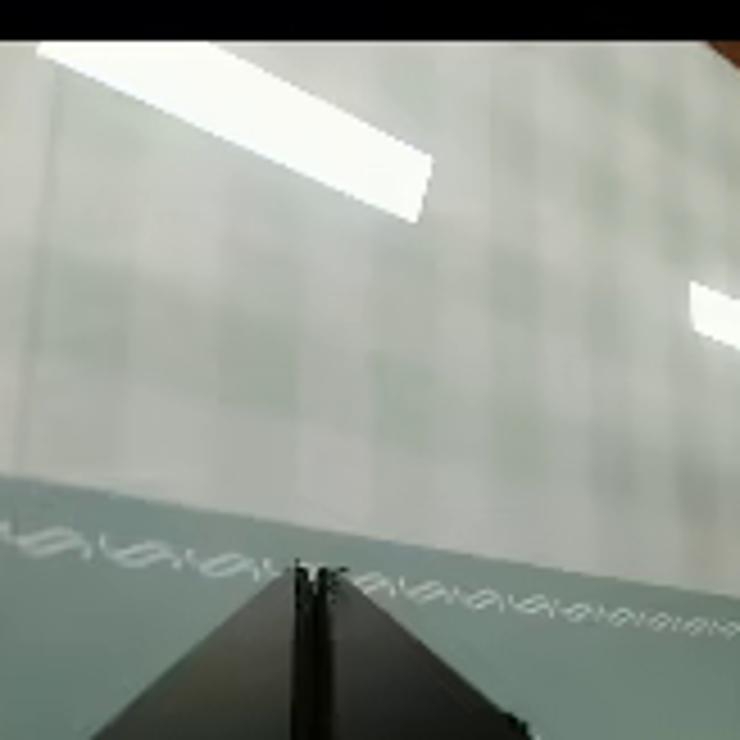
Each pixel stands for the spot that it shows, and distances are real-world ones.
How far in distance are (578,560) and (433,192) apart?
7.47 inches

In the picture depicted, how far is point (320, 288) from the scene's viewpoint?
451 millimetres

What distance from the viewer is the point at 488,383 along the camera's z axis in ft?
1.681

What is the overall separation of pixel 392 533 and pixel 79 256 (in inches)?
6.67

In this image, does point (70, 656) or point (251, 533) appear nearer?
point (70, 656)

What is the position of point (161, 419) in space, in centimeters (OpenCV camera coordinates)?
(-7.4, 1.8, 38.3)

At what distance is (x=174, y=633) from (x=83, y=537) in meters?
0.047

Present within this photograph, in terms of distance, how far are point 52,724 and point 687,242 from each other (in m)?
0.488

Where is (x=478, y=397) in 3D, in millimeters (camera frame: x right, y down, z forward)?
(50, 13, 505)

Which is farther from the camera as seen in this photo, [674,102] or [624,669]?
[674,102]

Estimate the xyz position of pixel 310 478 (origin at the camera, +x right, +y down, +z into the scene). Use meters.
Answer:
(-0.023, 0.043, 0.424)

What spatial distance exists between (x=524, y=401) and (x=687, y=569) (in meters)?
0.150

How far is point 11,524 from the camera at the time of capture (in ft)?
1.101

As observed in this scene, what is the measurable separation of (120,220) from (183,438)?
0.265 ft

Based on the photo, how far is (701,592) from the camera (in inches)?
23.52

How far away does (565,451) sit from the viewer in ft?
1.777

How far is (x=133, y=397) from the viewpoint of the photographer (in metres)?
0.377

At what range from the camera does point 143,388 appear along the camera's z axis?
0.380m

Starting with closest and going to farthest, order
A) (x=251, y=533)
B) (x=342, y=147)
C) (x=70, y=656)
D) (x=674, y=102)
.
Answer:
1. (x=70, y=656)
2. (x=251, y=533)
3. (x=342, y=147)
4. (x=674, y=102)

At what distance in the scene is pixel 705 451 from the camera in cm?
63.4

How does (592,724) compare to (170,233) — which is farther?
(592,724)

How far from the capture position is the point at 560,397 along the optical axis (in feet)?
1.800

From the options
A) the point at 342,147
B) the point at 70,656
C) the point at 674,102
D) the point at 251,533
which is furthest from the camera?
the point at 674,102
